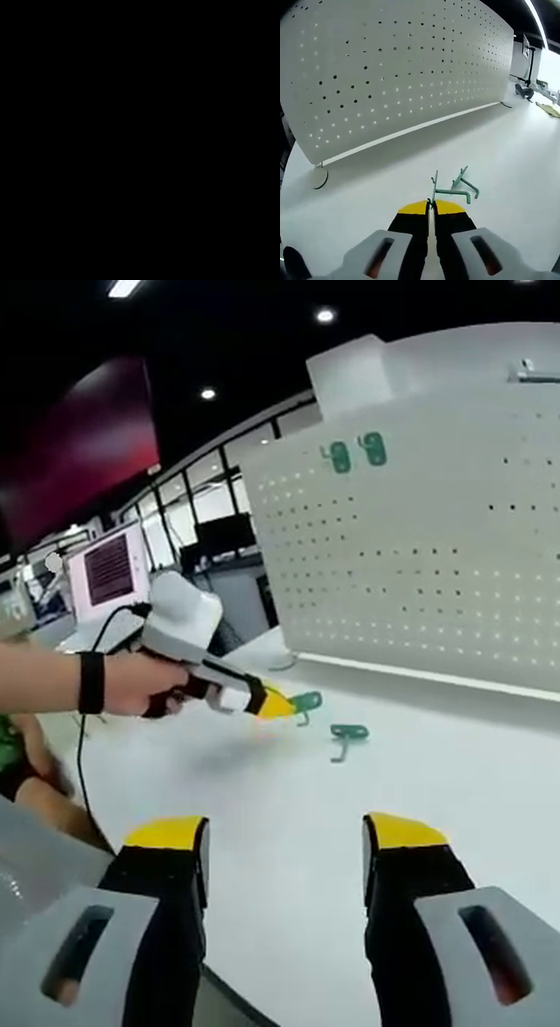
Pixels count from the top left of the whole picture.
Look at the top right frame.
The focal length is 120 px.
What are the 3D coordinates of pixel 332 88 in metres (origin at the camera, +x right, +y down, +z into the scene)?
(-0.138, -0.081, 0.145)

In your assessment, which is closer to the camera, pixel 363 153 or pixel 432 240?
pixel 432 240

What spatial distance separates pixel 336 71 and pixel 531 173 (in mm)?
394

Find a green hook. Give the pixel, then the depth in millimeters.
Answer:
(451, 192), 161 millimeters

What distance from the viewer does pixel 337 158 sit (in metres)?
0.215

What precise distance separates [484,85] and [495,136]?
183 millimetres

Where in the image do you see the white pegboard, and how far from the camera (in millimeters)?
(390, 76), 188 millimeters

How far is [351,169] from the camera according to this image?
196mm

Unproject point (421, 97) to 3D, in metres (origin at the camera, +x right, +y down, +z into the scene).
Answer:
(0.003, -0.089, 0.249)

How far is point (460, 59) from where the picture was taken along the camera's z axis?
9.28 inches

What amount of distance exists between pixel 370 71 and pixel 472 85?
0.274m

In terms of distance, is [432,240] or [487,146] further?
[487,146]

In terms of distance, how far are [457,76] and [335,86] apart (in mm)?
258

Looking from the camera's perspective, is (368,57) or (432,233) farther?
(368,57)

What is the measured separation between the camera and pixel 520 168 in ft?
0.597

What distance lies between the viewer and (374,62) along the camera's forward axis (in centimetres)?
16.0

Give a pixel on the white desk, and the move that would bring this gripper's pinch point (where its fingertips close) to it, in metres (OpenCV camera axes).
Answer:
(518, 163), offset (0.198, -0.005, 0.069)

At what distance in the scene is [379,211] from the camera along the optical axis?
0.141 m

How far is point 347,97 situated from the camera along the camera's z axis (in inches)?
6.65

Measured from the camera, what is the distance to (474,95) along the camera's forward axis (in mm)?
334
